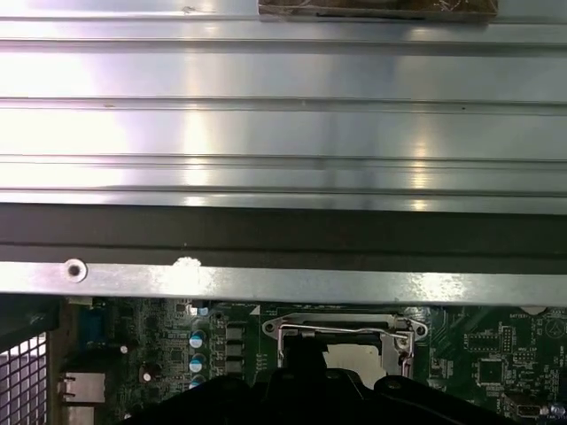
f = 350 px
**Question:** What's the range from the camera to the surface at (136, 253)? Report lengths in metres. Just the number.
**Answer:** 0.070

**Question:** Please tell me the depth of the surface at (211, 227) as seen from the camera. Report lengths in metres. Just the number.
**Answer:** 0.069

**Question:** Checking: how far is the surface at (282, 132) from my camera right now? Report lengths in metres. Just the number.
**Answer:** 0.240

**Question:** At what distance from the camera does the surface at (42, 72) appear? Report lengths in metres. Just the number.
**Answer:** 0.235

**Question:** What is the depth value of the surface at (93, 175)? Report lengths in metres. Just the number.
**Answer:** 0.238

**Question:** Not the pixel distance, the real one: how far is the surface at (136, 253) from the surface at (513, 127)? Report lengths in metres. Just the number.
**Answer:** 0.259

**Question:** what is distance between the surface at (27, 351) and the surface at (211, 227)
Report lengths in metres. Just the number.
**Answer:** 0.167

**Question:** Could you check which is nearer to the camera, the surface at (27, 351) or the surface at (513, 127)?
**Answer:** surface at (27, 351)

